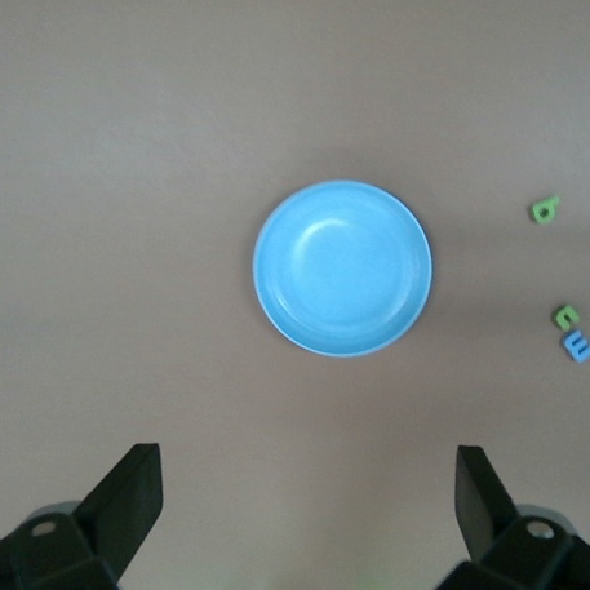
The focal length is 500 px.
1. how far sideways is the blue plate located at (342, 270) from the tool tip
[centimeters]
Something like 1.3 centimetres to the right.
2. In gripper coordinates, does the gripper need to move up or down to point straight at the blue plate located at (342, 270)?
You'd move up.
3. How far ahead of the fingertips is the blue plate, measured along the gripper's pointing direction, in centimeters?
Roughly 42.5 centimetres ahead of the tips.
